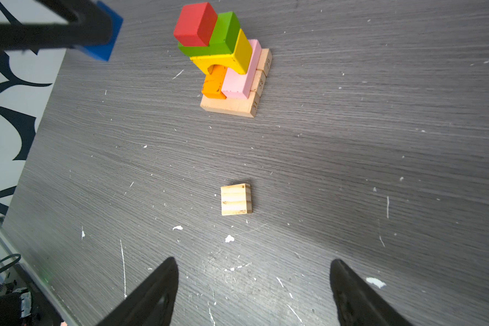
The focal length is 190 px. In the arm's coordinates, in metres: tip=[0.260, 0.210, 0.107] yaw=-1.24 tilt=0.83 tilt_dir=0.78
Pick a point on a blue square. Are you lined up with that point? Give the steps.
Blue square: at (109, 47)
Going straight down, the gripper lands at: (294, 241)
Gap right in the picture ≈ -0.085 m
Gap up in the picture ≈ 0.128 m
Picture right, in the arm's axes = (cos(yaw), sin(yaw)) = (cos(-1.24), sin(-1.24)) = (0.325, -0.946)
Picture up, in the arm's axes = (-sin(yaw), cos(yaw)) = (0.946, 0.325)
Move = gap right × picture right + gap up × picture up = -0.085 × (0.325, -0.946) + 0.128 × (0.946, 0.325) = (0.093, 0.122) m
Goal = tip + move = (0.260, 0.210) + (0.093, 0.122) = (0.353, 0.332) m
Distance to move = √(0.093² + 0.122²) = 0.153 m
Lined up (within 0.02 m)? 0.153 ≥ 0.02, so no
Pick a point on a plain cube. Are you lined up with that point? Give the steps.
Plain cube: at (236, 199)
Going straight down, the gripper lands at: (294, 241)
Gap right in the picture ≈ -0.054 m
Gap up in the picture ≈ 0.039 m
Picture right, in the arm's axes = (cos(yaw), sin(yaw)) = (cos(-1.24), sin(-1.24)) = (0.325, -0.946)
Picture up, in the arm's axes = (-sin(yaw), cos(yaw)) = (0.946, 0.325)
Move = gap right × picture right + gap up × picture up = -0.054 × (0.325, -0.946) + 0.039 × (0.946, 0.325) = (0.019, 0.064) m
Goal = tip + move = (0.260, 0.210) + (0.019, 0.064) = (0.279, 0.274) m
Distance to move = √(0.019² + 0.064²) = 0.067 m
Lined up (within 0.02 m)? 0.067 ≥ 0.02, so no
